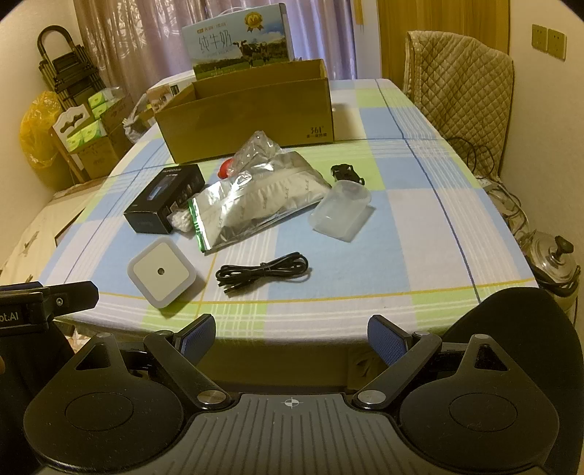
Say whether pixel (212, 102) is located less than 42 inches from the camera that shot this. Yes.
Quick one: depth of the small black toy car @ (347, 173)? Roughly 37.7 centimetres.
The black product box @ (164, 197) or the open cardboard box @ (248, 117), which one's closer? The black product box.
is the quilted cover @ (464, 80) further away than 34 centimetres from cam Yes.
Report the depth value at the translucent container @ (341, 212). Roughly 34.8 centimetres.
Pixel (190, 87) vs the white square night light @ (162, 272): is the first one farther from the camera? Yes.
